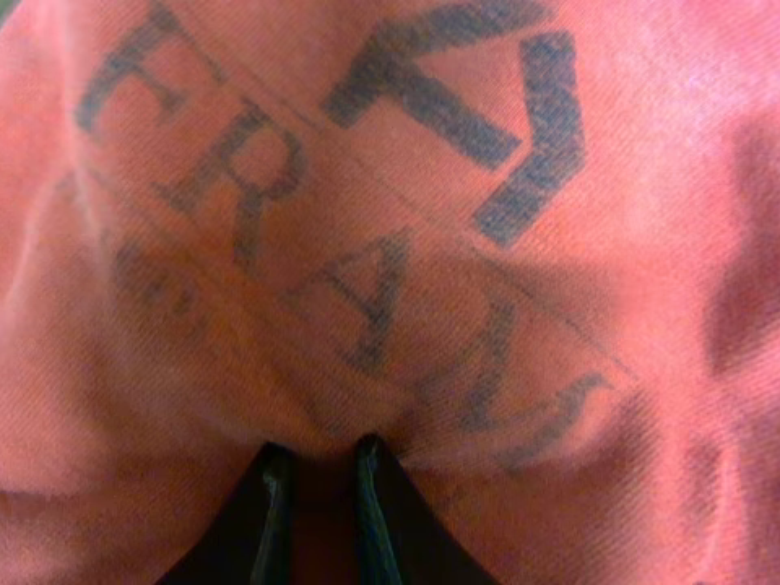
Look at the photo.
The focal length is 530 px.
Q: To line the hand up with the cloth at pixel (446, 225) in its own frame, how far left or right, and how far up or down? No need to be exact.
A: To line the gripper up with the cloth at pixel (446, 225) in its own frame, it should move 2 cm to the right and 4 cm up.
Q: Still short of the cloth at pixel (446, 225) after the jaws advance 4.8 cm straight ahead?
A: no
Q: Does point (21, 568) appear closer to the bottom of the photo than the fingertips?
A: Yes.
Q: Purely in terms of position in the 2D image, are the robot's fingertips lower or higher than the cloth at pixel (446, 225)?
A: In the 2D image, the robot's fingertips appear lower than the cloth at pixel (446, 225).
